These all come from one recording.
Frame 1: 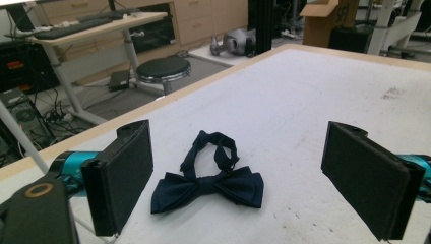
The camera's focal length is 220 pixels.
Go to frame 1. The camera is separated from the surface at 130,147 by eight centimetres.
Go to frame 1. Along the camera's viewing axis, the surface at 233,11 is three hundred forty-six centimetres out.
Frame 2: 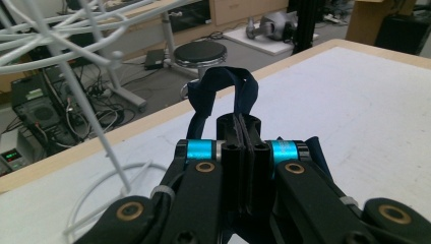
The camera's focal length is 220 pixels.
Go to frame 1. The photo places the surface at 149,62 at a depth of one hundred thirty-seven centimetres.
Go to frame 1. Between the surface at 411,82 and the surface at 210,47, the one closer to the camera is the surface at 411,82.
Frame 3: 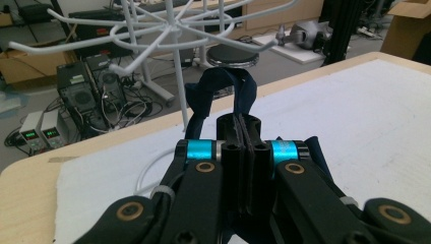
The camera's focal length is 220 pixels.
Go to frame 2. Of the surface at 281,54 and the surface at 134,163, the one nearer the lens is the surface at 134,163.
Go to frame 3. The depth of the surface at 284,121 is forty centimetres.
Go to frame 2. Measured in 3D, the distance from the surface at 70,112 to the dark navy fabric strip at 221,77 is one hundred fifty-three centimetres.
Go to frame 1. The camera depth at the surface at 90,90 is two hundred twenty-one centimetres.
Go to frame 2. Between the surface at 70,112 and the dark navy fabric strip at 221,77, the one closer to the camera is the dark navy fabric strip at 221,77.
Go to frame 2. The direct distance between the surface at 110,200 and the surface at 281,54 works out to two hundred twenty-nine centimetres.
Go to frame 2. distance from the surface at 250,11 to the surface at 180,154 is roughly three hundred fifty-four centimetres
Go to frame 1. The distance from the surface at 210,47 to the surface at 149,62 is one hundred fifty-four centimetres.
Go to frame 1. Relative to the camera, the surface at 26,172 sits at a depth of twenty-nine centimetres.
